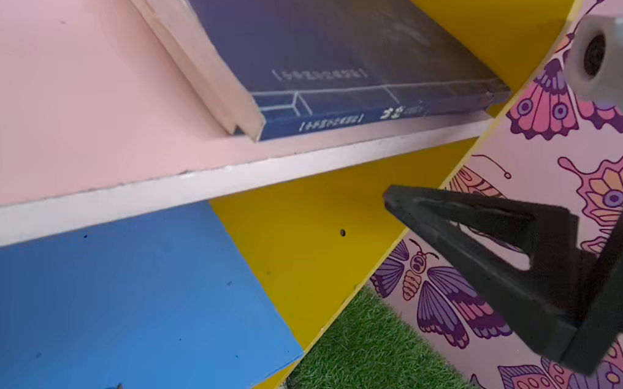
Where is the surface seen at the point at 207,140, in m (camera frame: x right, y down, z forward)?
(-0.032, -0.015, 0.122)

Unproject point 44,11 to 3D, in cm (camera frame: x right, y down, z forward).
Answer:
(-9.5, -6.1, 13.3)

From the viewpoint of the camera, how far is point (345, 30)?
0.186 metres

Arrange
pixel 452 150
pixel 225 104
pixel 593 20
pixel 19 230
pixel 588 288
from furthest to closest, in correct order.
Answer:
pixel 452 150, pixel 593 20, pixel 588 288, pixel 225 104, pixel 19 230

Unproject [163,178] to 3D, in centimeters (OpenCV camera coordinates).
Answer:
(-3.9, -0.4, 10.4)

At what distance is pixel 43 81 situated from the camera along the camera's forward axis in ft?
0.357

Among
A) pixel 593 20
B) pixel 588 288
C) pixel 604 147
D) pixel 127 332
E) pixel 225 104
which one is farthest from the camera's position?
pixel 604 147

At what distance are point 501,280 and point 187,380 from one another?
0.273 meters

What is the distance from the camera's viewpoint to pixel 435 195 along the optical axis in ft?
0.645

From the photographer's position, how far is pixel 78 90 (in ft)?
0.368

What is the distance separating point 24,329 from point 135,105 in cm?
27.8

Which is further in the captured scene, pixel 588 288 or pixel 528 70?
pixel 528 70

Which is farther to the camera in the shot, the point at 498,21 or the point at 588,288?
the point at 498,21

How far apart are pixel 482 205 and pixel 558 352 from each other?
0.062 metres

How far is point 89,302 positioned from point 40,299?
3.8cm

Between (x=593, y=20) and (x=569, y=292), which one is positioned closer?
(x=569, y=292)

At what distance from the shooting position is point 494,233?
0.650 ft

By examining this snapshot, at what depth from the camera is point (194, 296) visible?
39.4 cm

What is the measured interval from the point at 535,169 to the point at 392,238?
353 mm

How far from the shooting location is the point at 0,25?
0.384 feet

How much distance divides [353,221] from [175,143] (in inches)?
9.61

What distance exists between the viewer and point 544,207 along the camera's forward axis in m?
0.200

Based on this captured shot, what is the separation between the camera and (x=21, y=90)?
0.102 m
